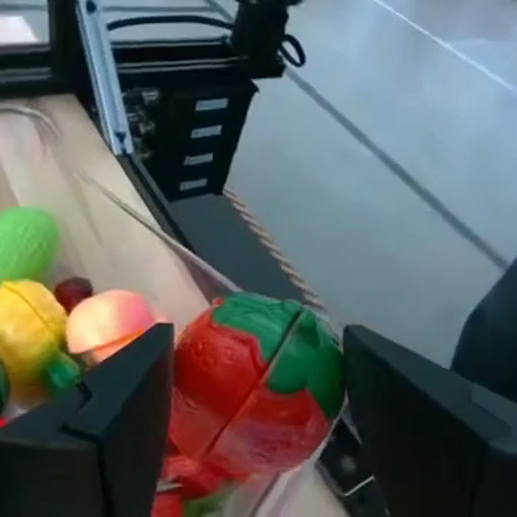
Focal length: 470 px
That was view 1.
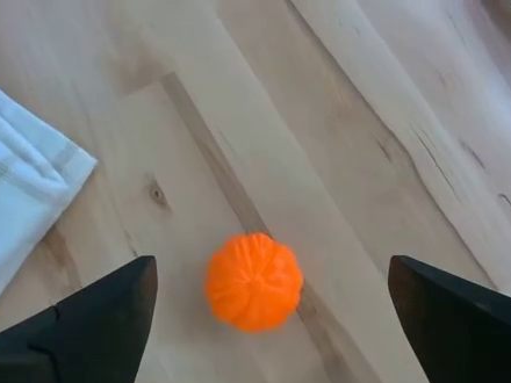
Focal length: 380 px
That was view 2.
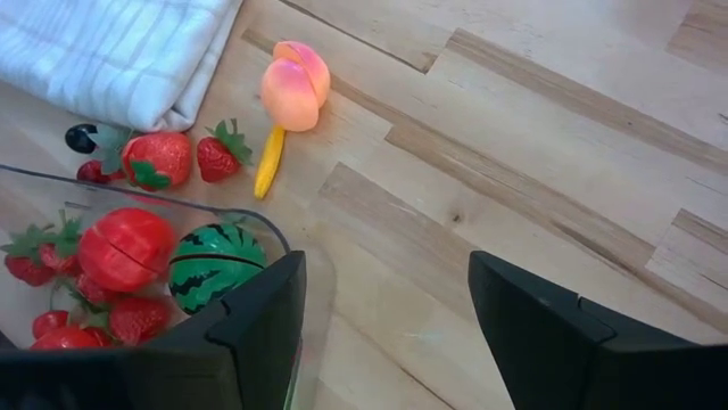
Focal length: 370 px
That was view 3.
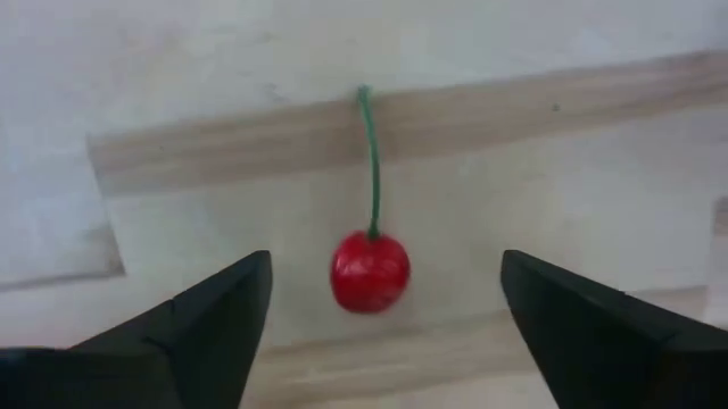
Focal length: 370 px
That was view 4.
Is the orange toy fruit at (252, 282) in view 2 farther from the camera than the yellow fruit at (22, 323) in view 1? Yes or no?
no
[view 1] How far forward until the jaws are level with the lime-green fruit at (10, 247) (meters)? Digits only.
0.171
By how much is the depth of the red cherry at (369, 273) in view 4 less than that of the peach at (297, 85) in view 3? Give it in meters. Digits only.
0.150
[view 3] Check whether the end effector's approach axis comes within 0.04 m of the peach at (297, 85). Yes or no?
no
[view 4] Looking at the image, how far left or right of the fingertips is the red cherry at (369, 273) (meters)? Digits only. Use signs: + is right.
-0.008
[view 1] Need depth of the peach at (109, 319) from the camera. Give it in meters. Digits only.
0.253
